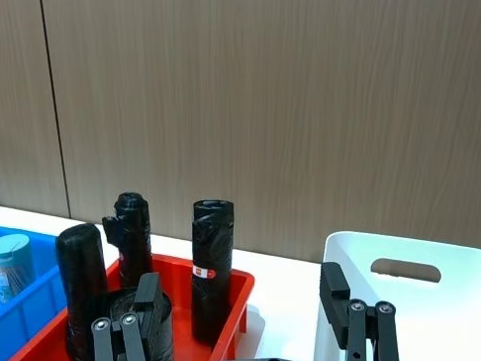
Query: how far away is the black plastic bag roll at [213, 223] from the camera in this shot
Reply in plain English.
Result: I'd estimate 413 millimetres.
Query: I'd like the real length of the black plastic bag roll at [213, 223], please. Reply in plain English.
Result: Looks like 165 millimetres.
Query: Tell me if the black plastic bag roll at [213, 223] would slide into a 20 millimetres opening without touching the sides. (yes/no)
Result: no
